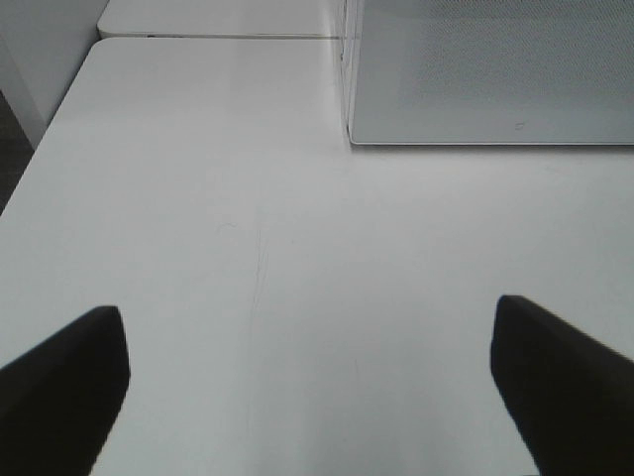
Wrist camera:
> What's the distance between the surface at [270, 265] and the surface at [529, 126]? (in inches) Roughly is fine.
12 in
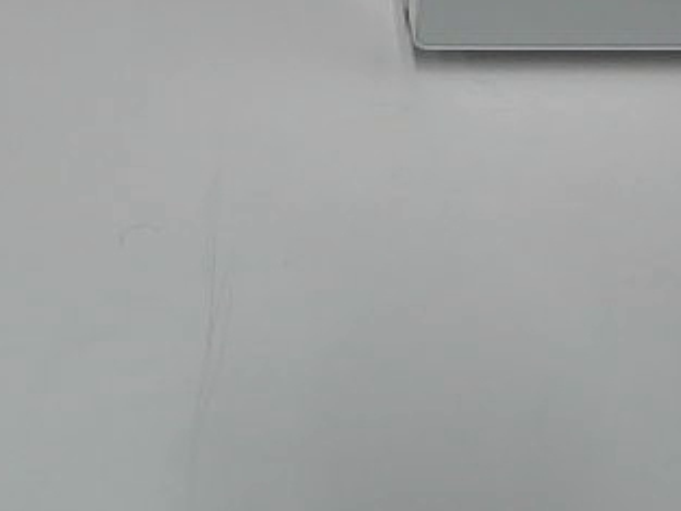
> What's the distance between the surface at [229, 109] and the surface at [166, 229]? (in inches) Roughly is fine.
3 in
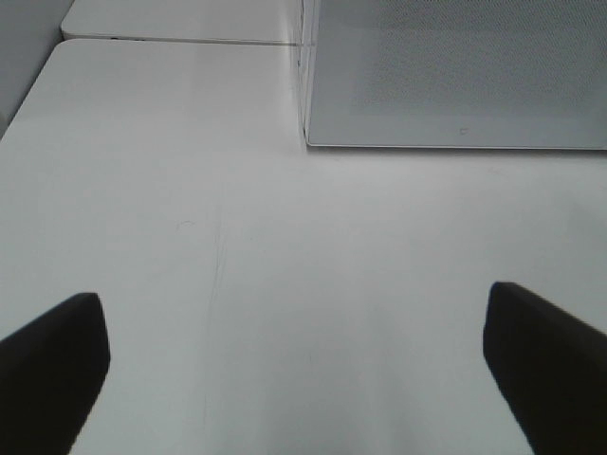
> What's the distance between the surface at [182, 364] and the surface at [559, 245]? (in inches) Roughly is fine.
15 in
